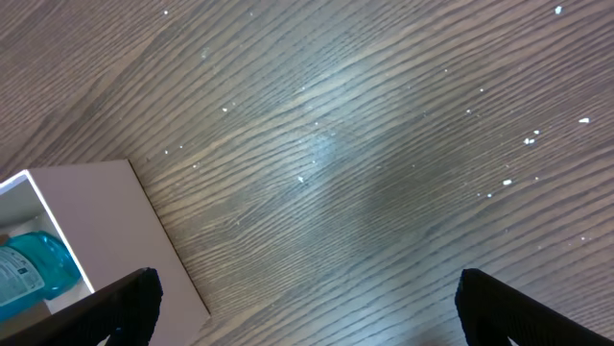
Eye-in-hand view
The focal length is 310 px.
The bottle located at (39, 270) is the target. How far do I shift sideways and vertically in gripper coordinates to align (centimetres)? 26.7 cm to the left and 14.8 cm down
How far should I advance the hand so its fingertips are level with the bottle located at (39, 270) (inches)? around 6.6 in
